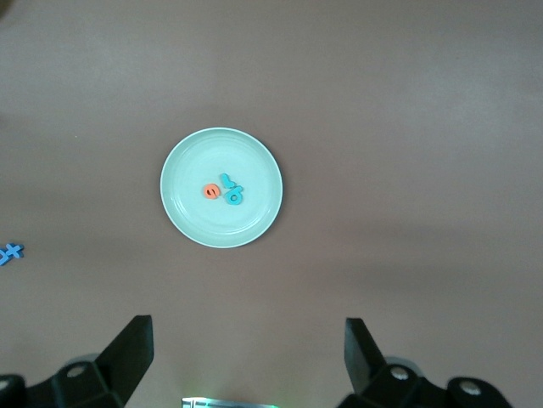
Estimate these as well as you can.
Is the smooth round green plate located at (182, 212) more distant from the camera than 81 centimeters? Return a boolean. False
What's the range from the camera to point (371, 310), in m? 0.601 meters.
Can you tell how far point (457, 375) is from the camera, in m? 0.625 meters.
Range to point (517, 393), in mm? 631 millimeters.
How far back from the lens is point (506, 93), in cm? 51.8 centimeters.
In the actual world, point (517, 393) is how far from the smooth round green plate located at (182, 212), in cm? 72.2 centimeters.
